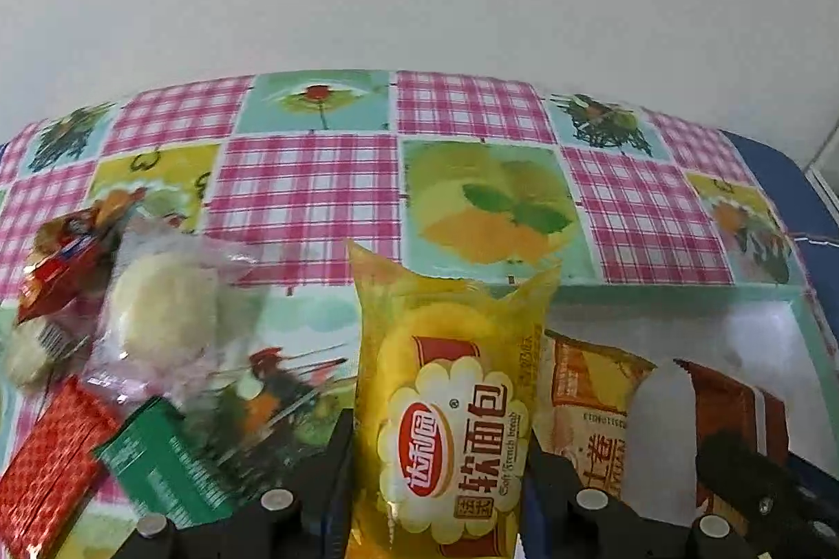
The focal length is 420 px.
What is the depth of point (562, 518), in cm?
7.4
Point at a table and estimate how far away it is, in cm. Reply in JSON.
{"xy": [307, 185], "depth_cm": 25.2}
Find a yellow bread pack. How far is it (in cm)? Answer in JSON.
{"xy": [451, 431], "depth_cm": 8.8}
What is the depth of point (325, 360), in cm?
20.6
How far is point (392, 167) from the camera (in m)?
0.266
